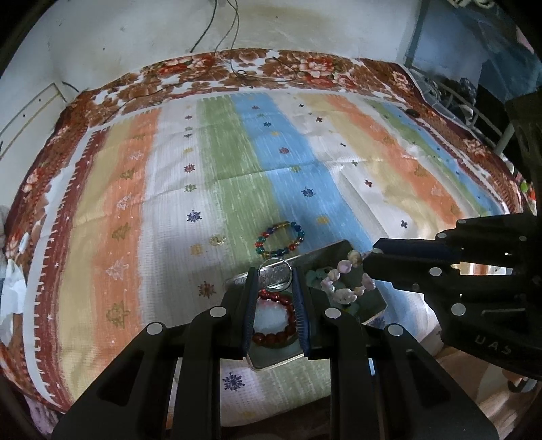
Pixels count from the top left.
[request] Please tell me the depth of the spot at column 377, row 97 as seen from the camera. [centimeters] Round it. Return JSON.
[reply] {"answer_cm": 75}
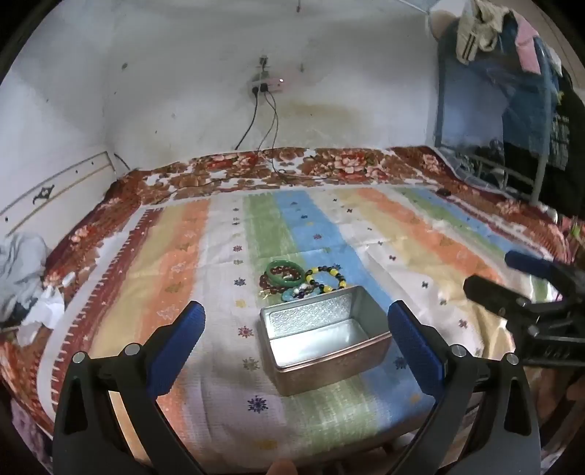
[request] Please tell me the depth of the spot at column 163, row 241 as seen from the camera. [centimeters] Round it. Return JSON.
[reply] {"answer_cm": 51}
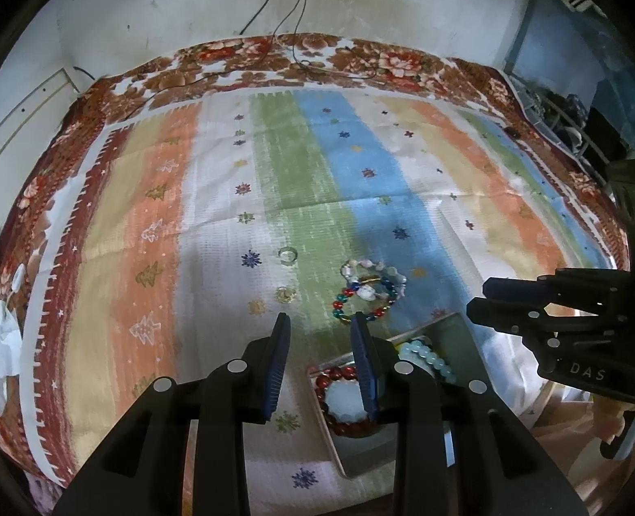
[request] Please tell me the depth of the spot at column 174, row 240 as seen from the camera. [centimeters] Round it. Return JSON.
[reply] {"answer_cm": 28}
